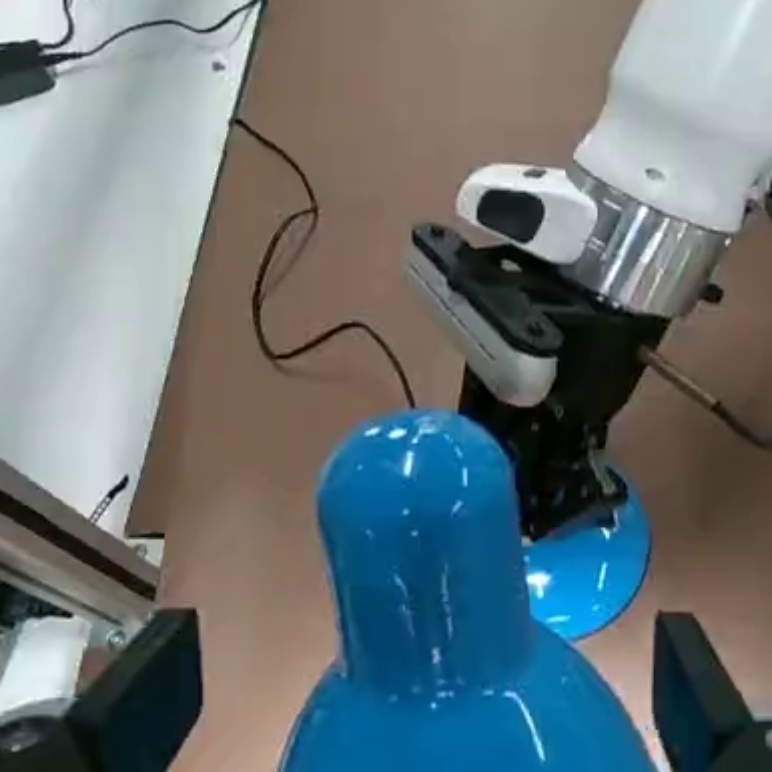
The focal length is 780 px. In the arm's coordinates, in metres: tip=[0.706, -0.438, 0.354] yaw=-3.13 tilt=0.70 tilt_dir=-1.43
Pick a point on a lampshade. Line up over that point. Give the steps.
Lampshade: at (458, 722)
Spot straight below the gripper: (443, 641)
Gap right in the image: about 0.002 m
Gap up in the image: about -0.015 m
Image right, in the arm's axes = (cos(yaw), sin(yaw)) = (cos(-3.13), sin(-3.13)) = (-1.000, -0.012)
Image up, in the arm's axes = (-sin(yaw), cos(yaw)) = (0.012, -1.000)
Move = gap right * image right + gap up * image up = 0.002 * (-1.000, -0.012) + (-0.015) * (0.012, -1.000) = (-0.002, 0.015) m
Goal = tip + move = (0.706, -0.438) + (-0.002, 0.015) = (0.704, -0.423) m
Distance to move = sqrt((-0.002)^2 + 0.015^2) = 0.015 m
Already lined up (within 0.02 m)? 0.015 < 0.02, so yes
